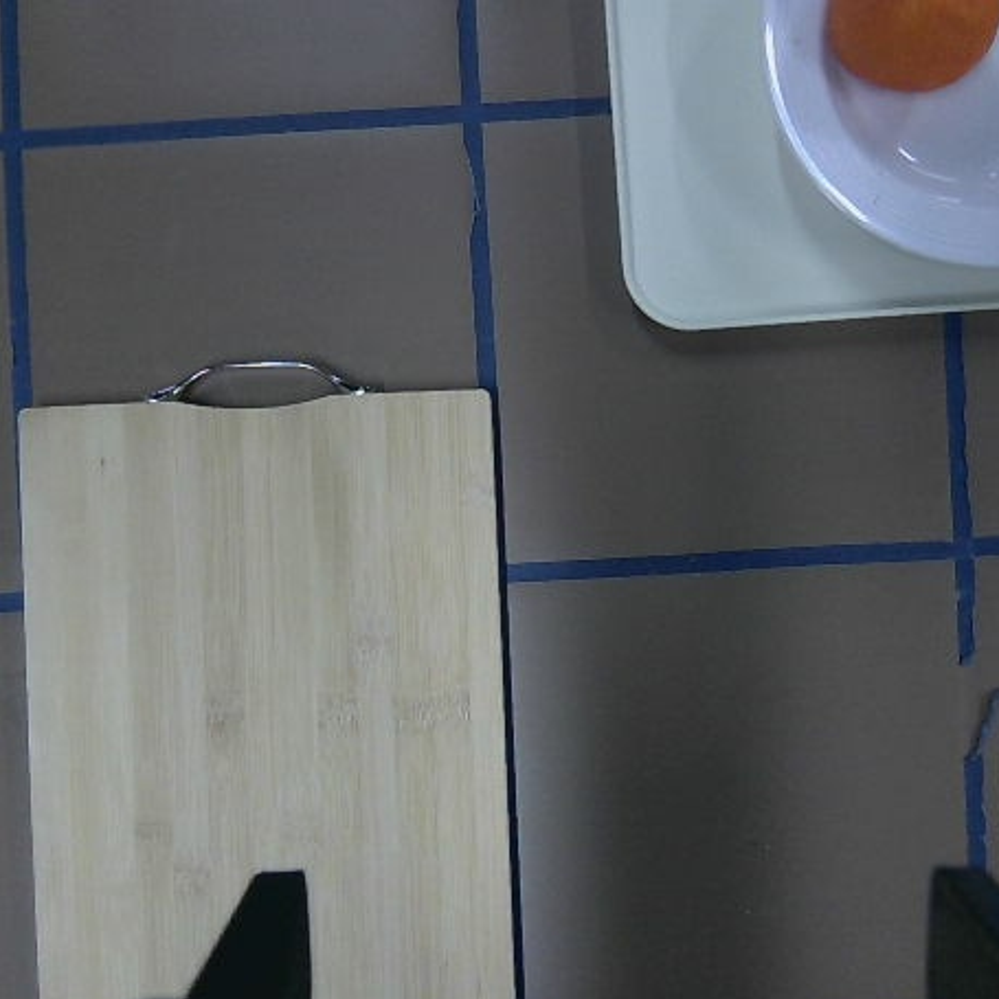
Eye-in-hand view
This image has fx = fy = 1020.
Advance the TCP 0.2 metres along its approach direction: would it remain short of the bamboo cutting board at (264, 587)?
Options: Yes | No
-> Yes
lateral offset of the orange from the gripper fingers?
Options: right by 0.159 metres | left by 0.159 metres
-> right by 0.159 metres
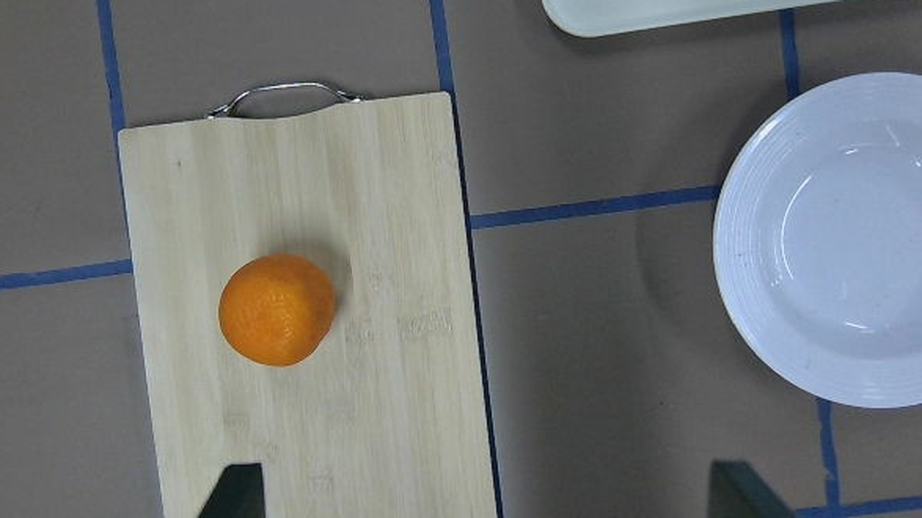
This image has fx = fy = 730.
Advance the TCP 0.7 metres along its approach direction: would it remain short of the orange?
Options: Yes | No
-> No
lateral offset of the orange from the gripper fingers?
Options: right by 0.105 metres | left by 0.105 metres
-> left by 0.105 metres
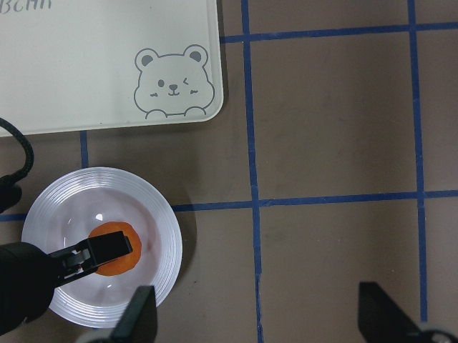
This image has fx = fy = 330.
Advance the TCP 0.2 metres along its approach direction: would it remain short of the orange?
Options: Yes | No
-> Yes
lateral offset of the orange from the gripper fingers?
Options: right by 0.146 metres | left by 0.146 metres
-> left by 0.146 metres
